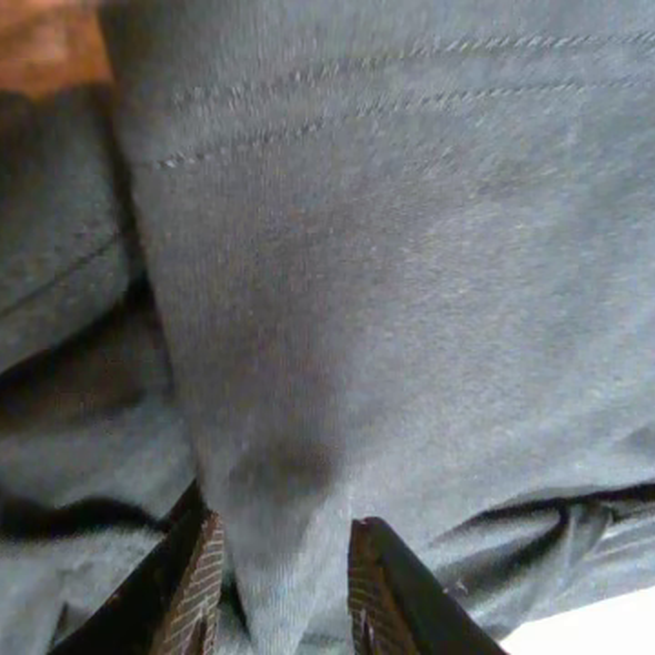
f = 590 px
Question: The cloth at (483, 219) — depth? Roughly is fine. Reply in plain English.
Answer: From the viewpoint of this photo, the cloth at (483, 219) is 12 cm away.

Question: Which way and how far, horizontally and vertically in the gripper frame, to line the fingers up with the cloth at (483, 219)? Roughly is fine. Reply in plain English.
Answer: Aligning the claw with the cloth at (483, 219) in the tool frame takes 4 cm to the right and 4 cm up.

